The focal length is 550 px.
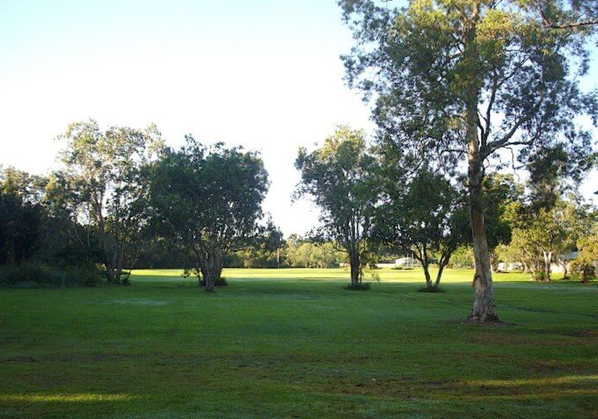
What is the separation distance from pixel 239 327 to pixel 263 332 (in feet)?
6.22

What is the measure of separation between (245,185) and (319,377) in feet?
144

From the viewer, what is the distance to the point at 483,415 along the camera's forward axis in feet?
28.2

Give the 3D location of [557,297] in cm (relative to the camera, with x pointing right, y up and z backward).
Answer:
(2099, -712, -4400)

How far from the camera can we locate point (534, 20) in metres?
21.9

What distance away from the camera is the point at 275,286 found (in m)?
64.9

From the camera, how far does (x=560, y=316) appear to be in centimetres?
2795

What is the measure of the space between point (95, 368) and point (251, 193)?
142 feet

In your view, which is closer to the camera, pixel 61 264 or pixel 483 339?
pixel 483 339

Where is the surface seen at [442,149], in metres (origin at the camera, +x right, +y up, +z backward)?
(6.18, 2.59, -23.46)

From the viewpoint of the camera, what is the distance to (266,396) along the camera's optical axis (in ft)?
32.7

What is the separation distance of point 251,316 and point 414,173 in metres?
10.6

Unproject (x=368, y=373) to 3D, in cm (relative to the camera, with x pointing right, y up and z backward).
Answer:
(159, -376, -1251)

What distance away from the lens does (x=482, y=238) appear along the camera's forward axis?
80.0 feet

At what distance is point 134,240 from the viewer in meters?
69.0

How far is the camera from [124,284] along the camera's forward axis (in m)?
64.4

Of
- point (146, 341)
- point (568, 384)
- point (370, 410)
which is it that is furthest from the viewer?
point (146, 341)

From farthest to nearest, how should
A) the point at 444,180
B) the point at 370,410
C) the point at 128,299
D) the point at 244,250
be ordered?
the point at 244,250, the point at 128,299, the point at 444,180, the point at 370,410

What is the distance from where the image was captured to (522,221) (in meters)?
27.2

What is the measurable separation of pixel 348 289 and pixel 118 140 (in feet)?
110

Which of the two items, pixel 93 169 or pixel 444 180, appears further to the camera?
pixel 93 169

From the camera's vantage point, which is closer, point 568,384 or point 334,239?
point 568,384

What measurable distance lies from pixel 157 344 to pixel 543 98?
726 inches
